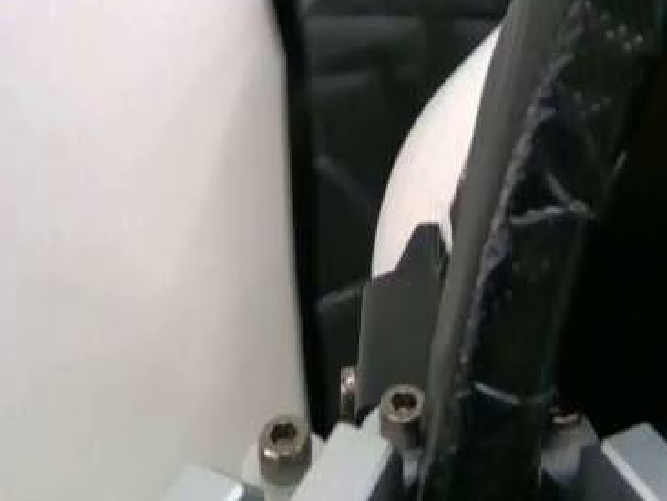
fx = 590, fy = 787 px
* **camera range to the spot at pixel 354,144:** 36 cm
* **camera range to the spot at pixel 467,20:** 39 cm
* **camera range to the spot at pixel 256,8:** 37 cm
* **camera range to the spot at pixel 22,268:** 34 cm
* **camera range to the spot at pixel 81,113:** 34 cm
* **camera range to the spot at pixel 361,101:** 36 cm
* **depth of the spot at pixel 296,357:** 41 cm
